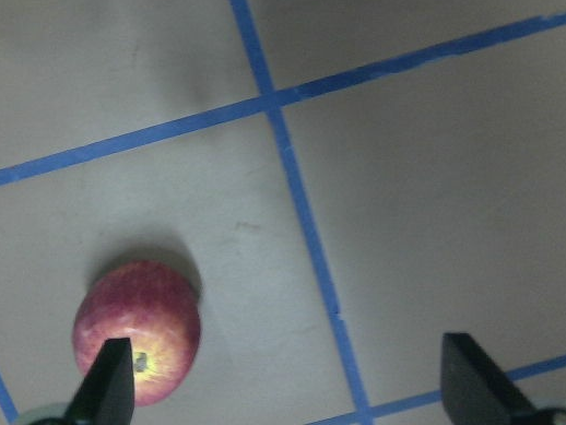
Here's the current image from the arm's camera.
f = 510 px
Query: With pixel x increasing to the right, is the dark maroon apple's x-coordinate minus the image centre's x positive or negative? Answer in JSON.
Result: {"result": "negative"}
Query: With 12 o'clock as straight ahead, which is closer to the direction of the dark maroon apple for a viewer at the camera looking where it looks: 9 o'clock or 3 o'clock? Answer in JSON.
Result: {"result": "9 o'clock"}
